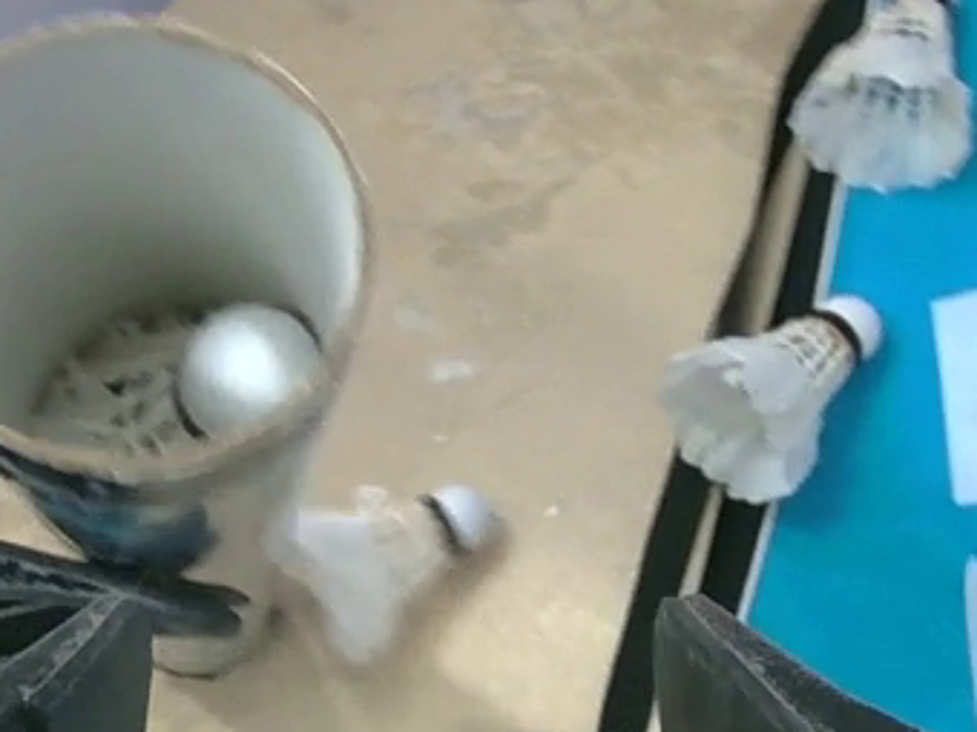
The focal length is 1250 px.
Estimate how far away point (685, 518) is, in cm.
49.3
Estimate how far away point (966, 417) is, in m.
0.46
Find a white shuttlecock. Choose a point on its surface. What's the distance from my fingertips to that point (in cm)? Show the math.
Where the fingertips would meet: pixel (400, 618), depth ~ 15.0 cm
White shuttlecock: pixel (886, 104), depth ~ 46.5 cm
Ahead = object depth - fingertip depth = 46.5 - 15.0 = 31.5 cm
Right of the fingertips ~ 17.8 cm
Down from the fingertips ~ -16.0 cm
Distance = sqrt(ahead**2 + right**2 + down**2) = sqrt(31.5**2 + 17.8**2 + (-16.0)**2) = 39.6 cm
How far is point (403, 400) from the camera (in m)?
0.57
